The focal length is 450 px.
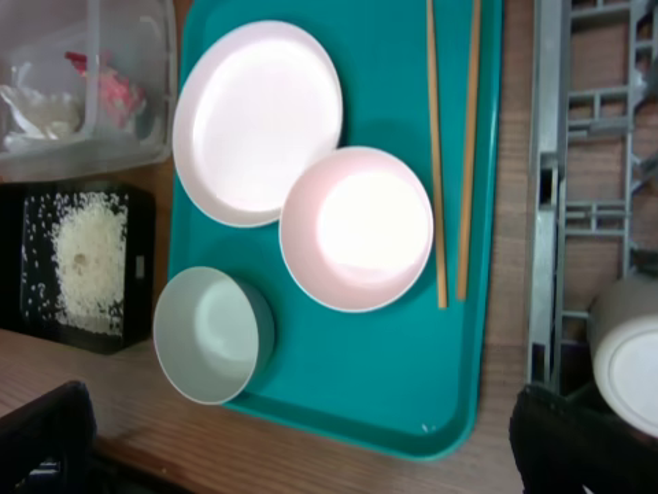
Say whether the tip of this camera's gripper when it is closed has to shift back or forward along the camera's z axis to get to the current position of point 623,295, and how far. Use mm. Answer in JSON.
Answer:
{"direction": "forward", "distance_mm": 148}

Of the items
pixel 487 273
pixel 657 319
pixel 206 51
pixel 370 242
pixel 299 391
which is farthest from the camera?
pixel 206 51

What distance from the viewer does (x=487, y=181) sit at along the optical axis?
1.050 feet

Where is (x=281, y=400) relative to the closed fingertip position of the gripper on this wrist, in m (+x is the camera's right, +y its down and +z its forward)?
(-0.037, 0.104, 0.307)

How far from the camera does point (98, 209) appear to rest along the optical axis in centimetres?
51.3

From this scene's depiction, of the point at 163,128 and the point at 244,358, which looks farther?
the point at 163,128

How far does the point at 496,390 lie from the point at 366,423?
10.7cm

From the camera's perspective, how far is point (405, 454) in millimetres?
338

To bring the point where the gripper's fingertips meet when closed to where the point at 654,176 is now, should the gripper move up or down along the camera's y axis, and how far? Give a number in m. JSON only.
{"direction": "up", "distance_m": 0.075}

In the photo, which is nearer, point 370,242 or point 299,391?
point 370,242

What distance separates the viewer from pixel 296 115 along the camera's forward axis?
395mm

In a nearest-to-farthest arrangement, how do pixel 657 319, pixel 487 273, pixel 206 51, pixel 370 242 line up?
pixel 657 319, pixel 487 273, pixel 370 242, pixel 206 51

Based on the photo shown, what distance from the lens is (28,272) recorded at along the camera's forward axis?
57.4 cm

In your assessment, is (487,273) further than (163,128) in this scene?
No

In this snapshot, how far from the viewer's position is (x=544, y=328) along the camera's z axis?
224mm

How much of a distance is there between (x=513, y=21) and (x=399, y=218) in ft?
0.529

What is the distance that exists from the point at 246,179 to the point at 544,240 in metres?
0.274

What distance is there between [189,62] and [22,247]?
14.20 inches

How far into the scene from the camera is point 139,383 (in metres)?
0.484

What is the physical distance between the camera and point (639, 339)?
20.1 cm

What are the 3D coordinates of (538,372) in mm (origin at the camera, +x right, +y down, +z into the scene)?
(109, 65, 238)

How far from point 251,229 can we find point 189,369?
14.5 cm

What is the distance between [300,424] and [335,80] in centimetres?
28.8

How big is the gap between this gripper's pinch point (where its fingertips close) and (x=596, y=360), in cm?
17.7

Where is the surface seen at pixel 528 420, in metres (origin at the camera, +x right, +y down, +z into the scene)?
(0.040, 0.035, 0.091)

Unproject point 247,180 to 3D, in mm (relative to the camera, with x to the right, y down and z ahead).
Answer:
(-78, -63, 418)

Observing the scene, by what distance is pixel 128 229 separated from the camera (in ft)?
1.451
